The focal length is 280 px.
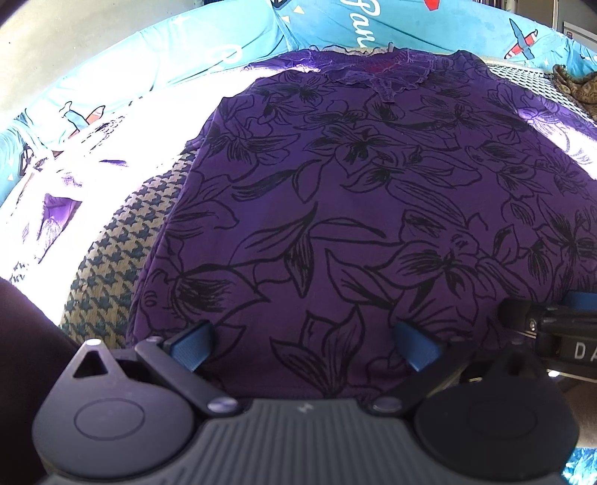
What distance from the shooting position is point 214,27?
381 mm

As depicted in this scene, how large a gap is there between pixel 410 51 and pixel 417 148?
1.065 ft

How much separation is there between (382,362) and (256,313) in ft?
0.25

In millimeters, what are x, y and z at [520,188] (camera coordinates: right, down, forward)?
(187, -59, 182)

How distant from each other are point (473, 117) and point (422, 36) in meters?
0.34

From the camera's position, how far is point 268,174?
22.1 centimetres

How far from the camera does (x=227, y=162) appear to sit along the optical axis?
0.782ft

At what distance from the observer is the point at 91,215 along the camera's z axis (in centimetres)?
24.4

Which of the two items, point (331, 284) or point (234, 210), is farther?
point (234, 210)

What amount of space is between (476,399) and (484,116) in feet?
1.15

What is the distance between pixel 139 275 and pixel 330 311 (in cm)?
13.6

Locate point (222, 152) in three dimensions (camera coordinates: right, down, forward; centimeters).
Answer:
(-7.8, -10.0, 24.3)

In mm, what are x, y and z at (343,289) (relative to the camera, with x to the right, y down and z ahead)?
(22, 19, 157)

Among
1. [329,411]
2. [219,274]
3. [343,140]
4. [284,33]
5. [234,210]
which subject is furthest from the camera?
[284,33]

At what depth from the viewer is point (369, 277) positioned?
15.9 centimetres

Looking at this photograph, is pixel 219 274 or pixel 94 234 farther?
pixel 94 234

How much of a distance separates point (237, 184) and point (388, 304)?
152 mm

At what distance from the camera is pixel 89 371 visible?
0.215ft

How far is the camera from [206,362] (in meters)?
0.14

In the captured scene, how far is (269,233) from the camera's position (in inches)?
7.05

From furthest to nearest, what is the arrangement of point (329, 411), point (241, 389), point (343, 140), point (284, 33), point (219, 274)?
point (284, 33) → point (343, 140) → point (219, 274) → point (241, 389) → point (329, 411)

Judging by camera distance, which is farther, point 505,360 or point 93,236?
point 93,236

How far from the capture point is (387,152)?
8.86 inches
